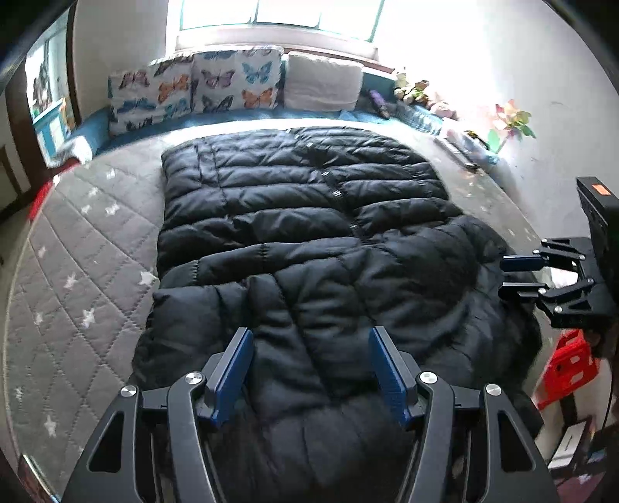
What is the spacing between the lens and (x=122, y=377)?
6.16 inches

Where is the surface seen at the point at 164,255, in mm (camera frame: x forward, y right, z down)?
(196, -140, -13)

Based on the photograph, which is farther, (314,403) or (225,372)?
(314,403)

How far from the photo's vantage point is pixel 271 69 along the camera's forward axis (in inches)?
51.56

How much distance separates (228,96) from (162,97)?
1.640 ft

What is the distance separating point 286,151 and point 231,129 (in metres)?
0.242

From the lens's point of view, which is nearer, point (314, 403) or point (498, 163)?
point (314, 403)

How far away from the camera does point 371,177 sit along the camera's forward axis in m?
0.325

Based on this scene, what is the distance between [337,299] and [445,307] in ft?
0.339

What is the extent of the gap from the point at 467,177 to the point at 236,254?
70.3 cm

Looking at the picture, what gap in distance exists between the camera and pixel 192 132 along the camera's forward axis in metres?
0.438

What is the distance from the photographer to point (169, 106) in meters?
1.186

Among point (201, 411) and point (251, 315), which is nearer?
point (201, 411)

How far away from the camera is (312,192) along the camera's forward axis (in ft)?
0.922

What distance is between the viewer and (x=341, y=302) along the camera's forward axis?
0.519 feet

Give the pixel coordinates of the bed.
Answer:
(77, 240)

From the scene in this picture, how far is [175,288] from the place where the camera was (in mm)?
146

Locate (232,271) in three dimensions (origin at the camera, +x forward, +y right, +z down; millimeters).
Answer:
(165, -57, 2)
